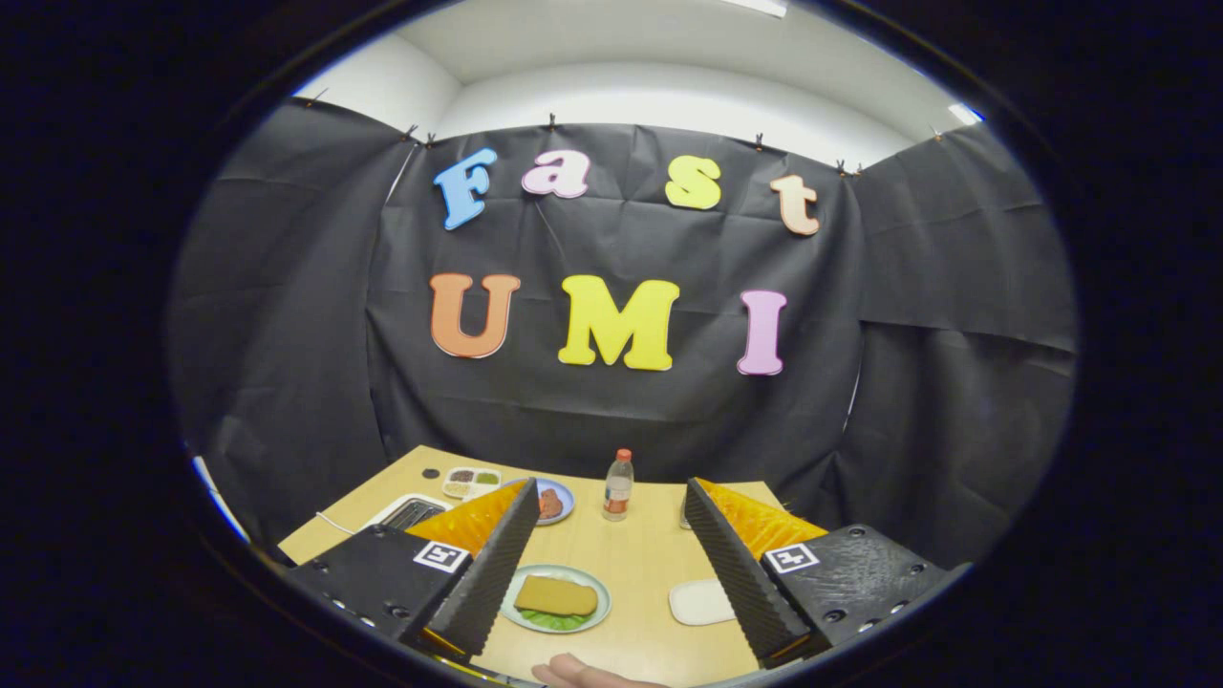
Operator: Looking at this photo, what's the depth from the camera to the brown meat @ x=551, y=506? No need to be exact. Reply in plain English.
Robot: In camera coordinates, the brown meat @ x=551, y=506 has a depth of 66cm.
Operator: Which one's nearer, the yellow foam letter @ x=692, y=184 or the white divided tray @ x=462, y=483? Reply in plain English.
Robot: Measured from the camera, the closer of the yellow foam letter @ x=692, y=184 and the white divided tray @ x=462, y=483 is the white divided tray.
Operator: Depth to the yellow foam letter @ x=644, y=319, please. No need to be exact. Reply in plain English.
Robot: Judging by eye, the yellow foam letter @ x=644, y=319 is 94cm from the camera.
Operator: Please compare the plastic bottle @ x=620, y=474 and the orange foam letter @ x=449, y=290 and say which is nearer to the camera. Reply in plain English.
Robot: Of the plastic bottle @ x=620, y=474 and the orange foam letter @ x=449, y=290, nearest the camera position is the plastic bottle.
